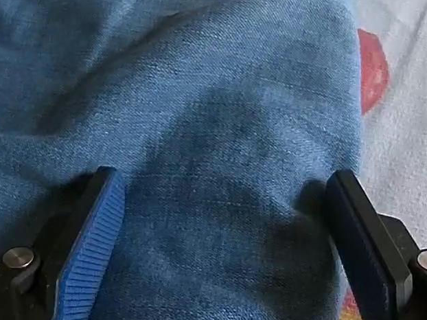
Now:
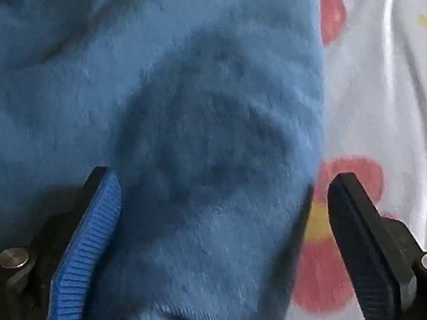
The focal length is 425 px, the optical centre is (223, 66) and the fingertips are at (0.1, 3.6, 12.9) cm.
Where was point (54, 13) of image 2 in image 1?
[49, 48]
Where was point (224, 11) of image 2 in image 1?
[248, 71]
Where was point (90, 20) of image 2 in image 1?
[87, 65]
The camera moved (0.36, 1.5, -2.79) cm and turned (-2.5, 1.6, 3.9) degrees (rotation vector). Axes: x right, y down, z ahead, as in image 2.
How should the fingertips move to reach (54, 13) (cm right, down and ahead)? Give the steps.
Same point in image 1: (49, 48)
Lens distortion: too large to triangulate
Estimated depth ≈ 17.9 cm
Right of the camera ≈ -7.6 cm
Down from the camera ≈ -2.4 cm
Offset = (right, down, depth) - fingertips = (-7.6, -2.4, 17.9) - (0.1, 3.6, 12.9) = (-7.7, -6.0, 5.0) cm
Would the fingertips close on that exact spot? no
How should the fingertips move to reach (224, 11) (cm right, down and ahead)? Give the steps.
Same point in image 1: (248, 71)
Lens distortion: small
With the camera's turn undone = (248, 71) rotated by (2.5, -1.6, -3.9) degrees = (236, 51)
Disparity in y = 51 - 11 = 40 px
Pixels from centre = 51 - 66 = -15 px
Depth = (focal length × move down - pixels from centre × move ahead) / disparity = (425 × 1.5 - (-15) × (-2.79)) / 40 = (637.5 - 41.85) / 40 = 595.65 / 40 = 14.9 cm
Right of the camera = (x - centre x) × depth / focal length = (224 - 223) × 14.9 / 425 = 0.0 cm
Down from the camera = (y - centre y) × depth / focal length = (11 - 66) × 14.9 / 425 = -1.9 cm
Offset = (right, down, depth) - fingertips = (0.0, -1.9, 14.9) - (0.1, 3.6, 12.9) = (-0.1, -5.5, 2.0) cm
Would the fingertips close on that exact spot? no
